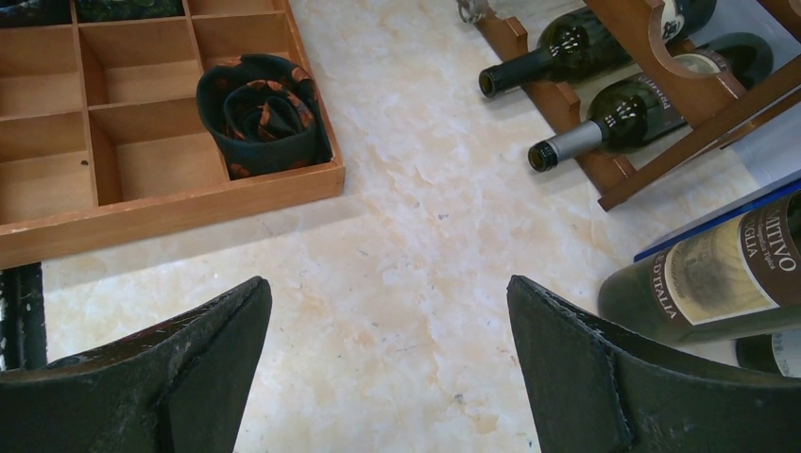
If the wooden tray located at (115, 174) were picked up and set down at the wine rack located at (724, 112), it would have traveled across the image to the right.
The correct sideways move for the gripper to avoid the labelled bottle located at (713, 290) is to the left.
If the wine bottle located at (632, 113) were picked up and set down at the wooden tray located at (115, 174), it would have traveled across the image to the left.
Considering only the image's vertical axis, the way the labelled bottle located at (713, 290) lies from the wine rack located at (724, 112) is down.
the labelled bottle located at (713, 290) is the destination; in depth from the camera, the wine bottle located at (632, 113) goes closer
